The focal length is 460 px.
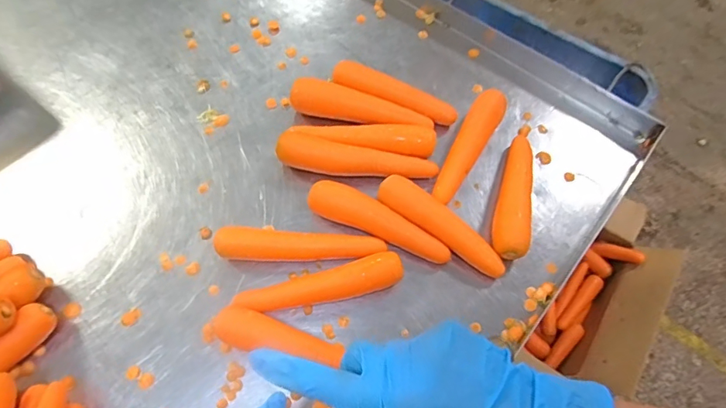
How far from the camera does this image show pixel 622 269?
4.085 ft

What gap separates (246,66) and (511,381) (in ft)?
1.892

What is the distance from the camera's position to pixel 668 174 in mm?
1531

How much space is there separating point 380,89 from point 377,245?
222 mm

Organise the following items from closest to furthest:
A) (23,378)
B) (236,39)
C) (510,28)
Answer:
(23,378) → (236,39) → (510,28)

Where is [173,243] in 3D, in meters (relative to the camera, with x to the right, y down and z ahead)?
(-0.235, 0.050, 0.563)

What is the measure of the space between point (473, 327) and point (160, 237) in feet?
1.284

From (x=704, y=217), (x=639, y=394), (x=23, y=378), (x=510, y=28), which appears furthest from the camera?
(x=704, y=217)

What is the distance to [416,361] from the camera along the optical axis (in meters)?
0.260

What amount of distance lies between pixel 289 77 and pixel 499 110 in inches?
11.68

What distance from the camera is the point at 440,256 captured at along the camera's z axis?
0.544 m

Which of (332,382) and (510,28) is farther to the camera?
(510,28)

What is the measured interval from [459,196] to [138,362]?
1.421 feet

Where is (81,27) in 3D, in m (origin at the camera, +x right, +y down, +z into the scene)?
(-0.434, -0.271, 0.709)

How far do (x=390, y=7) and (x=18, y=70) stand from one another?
1.834 ft

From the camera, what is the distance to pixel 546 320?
1.267 metres

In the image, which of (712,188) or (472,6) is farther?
(712,188)

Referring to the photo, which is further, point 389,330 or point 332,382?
point 389,330

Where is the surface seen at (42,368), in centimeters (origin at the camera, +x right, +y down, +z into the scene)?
(-35.6, 18.3, 49.2)

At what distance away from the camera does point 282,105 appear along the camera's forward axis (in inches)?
25.81

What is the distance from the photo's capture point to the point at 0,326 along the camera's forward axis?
45.4 cm

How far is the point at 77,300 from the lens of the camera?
52.7 centimetres

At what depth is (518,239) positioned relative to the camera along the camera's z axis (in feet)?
1.771
